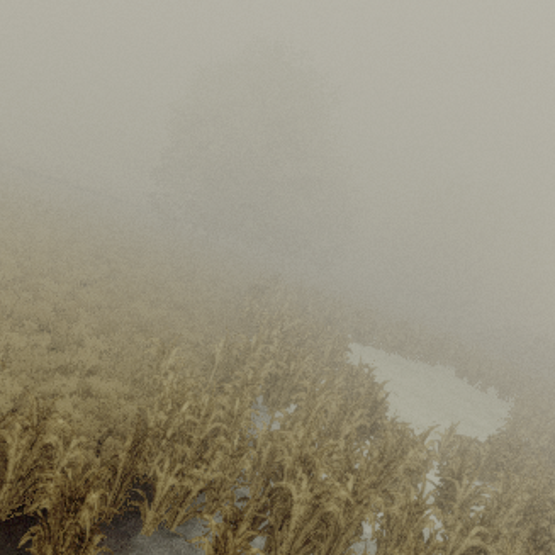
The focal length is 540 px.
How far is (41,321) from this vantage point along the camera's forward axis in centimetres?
1297

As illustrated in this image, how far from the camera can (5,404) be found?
8356 mm

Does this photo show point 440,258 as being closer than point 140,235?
No

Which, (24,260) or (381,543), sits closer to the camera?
(381,543)

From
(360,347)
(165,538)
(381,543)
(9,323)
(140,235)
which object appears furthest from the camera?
(140,235)

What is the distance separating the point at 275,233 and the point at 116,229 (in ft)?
58.6

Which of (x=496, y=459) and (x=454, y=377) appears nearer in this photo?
(x=496, y=459)

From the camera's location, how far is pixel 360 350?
32.8 m

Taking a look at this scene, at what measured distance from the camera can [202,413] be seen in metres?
9.57

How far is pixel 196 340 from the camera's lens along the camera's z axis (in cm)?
1739

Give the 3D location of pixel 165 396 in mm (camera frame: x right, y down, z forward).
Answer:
(-1928, 2015, 9093)

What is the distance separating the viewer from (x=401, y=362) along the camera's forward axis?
1356 inches

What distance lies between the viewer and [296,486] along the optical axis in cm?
868

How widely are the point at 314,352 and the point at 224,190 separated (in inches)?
1151

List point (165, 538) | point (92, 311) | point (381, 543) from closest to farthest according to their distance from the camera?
point (165, 538) → point (381, 543) → point (92, 311)

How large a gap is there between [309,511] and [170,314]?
12.4 metres
